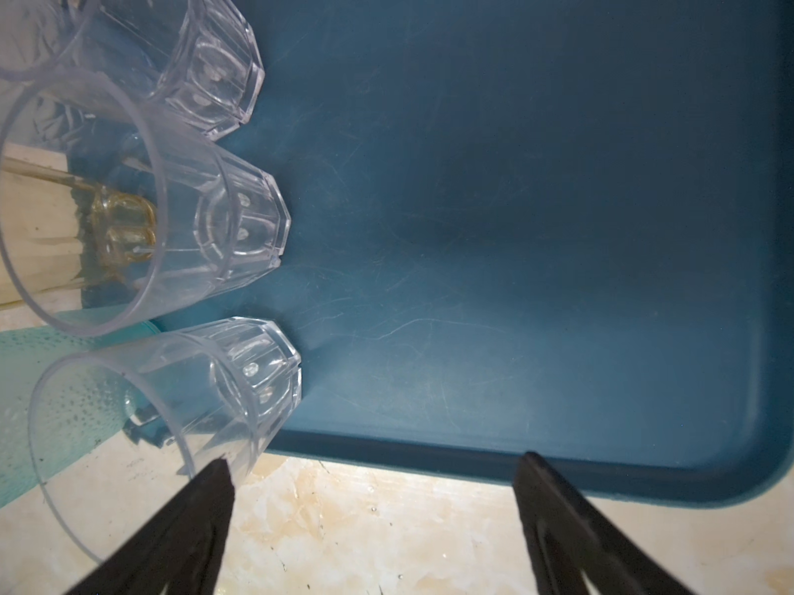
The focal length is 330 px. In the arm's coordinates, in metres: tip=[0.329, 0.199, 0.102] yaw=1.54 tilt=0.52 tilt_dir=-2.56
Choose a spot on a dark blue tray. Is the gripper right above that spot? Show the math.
Dark blue tray: pixel (544, 172)
Where the gripper would land: (429, 381)
Gap right in the image ≈ 0.053 m
Gap up in the image ≈ 0.098 m
Image right, in the arm's axes = (cos(yaw), sin(yaw)) = (cos(1.54), sin(1.54)) = (0.031, 1.000)
Image up, in the arm's axes = (-sin(yaw), cos(yaw)) = (-1.000, 0.031)
Move = gap right * image right + gap up * image up = 0.053 * (0.031, 1.000) + 0.098 * (-1.000, 0.031) = (-0.096, 0.056) m
Goal = tip + move = (0.329, 0.199) + (-0.096, 0.056) = (0.233, 0.255) m
Length of the move = sqrt((-0.096)^2 + 0.056^2) = 0.111 m
Lined up (within 0.02 m)? 0.111 >= 0.02, so no
